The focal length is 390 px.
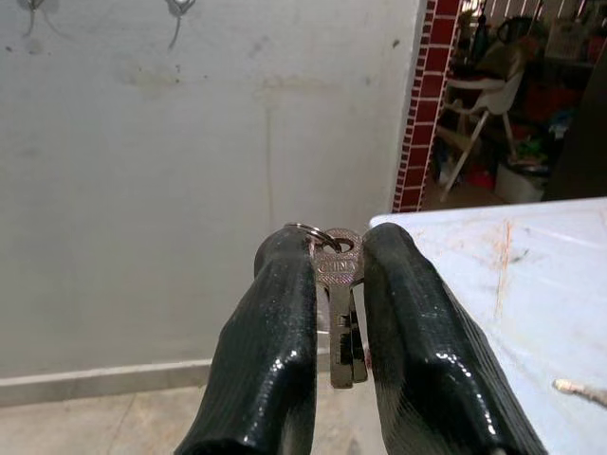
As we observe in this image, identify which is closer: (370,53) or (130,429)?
(370,53)

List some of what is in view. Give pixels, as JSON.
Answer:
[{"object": "chair", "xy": [473, 114]}]

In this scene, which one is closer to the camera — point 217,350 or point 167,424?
point 217,350

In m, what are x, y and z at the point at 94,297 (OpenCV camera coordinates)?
(-0.492, 0.173, 0.920)

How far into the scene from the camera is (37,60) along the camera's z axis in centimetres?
68.7

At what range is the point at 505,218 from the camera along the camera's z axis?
1.578ft

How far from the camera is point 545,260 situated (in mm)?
405

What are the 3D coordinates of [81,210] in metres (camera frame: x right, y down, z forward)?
(-0.474, -0.030, 0.832)

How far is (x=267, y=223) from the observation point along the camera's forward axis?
90.7cm

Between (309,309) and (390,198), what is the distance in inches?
34.79

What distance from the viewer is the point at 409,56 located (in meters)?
0.787

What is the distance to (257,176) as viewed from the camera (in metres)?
0.857

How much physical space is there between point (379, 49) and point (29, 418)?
124.3 centimetres

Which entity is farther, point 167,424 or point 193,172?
point 167,424

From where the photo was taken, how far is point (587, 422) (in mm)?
242

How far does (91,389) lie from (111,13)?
0.931 meters

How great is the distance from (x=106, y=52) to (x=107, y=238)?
1.278ft

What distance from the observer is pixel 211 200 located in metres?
0.863
